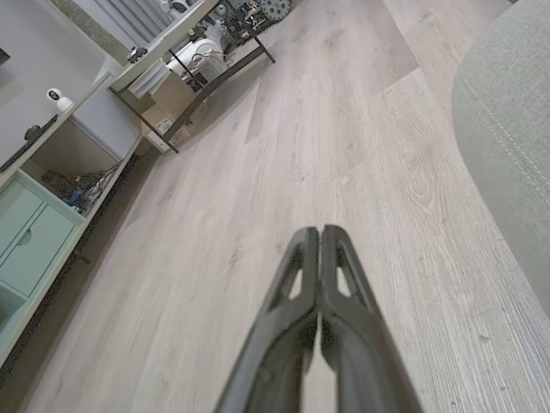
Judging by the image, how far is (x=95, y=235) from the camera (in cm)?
239.5

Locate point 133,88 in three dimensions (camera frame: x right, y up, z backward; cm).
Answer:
(-71.1, 59.9, -230.5)

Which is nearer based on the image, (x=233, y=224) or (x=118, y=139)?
(x=233, y=224)

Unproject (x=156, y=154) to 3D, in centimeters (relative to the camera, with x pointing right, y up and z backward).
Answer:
(-69.8, 31.4, -274.7)

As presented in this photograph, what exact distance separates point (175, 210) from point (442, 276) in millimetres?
1296

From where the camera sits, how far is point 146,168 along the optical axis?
8.670 feet

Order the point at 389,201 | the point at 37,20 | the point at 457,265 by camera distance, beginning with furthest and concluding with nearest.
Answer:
1. the point at 37,20
2. the point at 389,201
3. the point at 457,265

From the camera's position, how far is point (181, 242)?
1555 millimetres

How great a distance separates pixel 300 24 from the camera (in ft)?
8.38

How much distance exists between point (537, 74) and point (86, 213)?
1.99 meters

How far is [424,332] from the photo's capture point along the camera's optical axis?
2.226ft

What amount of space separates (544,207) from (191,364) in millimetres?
934

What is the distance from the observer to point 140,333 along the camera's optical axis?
1332 mm

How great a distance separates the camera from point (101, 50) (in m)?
3.12

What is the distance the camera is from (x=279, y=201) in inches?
50.14

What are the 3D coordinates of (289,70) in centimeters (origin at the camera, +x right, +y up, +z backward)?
(6.9, 63.5, -206.2)

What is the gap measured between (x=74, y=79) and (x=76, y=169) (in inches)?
29.78

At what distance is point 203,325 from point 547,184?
0.97 meters

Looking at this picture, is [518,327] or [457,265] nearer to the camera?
[518,327]

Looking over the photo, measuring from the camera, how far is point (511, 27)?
0.40 metres

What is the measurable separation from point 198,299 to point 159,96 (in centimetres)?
147.0

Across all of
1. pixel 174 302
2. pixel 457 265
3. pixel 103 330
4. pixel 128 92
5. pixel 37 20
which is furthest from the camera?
pixel 37 20
